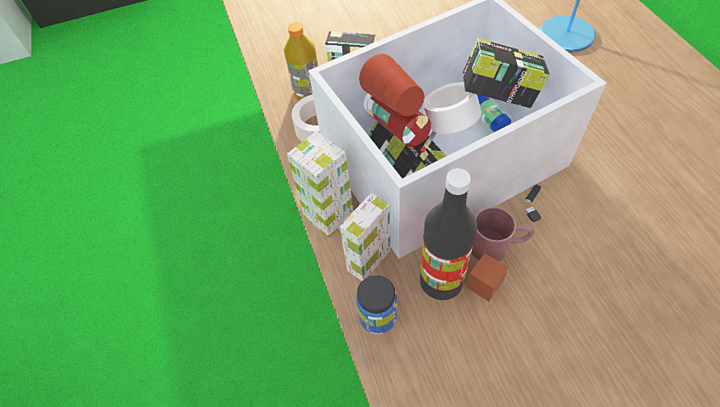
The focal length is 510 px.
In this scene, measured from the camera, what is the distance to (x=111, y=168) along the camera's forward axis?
74.12 inches

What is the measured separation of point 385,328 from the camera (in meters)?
0.84

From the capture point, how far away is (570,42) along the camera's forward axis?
1.21m

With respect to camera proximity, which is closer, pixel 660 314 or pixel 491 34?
pixel 660 314

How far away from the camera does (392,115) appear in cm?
91.8

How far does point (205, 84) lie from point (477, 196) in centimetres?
153.7

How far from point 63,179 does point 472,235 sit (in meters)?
1.68

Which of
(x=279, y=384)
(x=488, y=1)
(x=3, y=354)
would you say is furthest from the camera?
(x=3, y=354)

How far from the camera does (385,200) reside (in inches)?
33.09

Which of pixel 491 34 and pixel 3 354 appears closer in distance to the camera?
pixel 491 34

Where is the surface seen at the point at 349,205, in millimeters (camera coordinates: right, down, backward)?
(-20, 4, -951)

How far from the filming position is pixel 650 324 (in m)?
0.84

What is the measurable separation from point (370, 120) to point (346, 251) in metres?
0.34

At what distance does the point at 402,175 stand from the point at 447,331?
0.31 meters

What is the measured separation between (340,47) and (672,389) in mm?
811

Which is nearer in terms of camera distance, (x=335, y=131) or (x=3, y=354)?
(x=335, y=131)

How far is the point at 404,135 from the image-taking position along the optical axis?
0.90 metres

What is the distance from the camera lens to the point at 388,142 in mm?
1021

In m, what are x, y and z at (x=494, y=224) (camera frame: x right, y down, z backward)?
(0.243, 0.038, -0.931)

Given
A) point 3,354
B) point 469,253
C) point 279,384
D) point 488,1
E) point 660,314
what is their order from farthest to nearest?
point 3,354 > point 279,384 > point 488,1 > point 660,314 > point 469,253

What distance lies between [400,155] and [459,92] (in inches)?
6.35

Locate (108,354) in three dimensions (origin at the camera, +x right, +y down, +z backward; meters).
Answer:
(-0.728, 0.438, -1.488)

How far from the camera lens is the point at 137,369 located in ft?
4.79
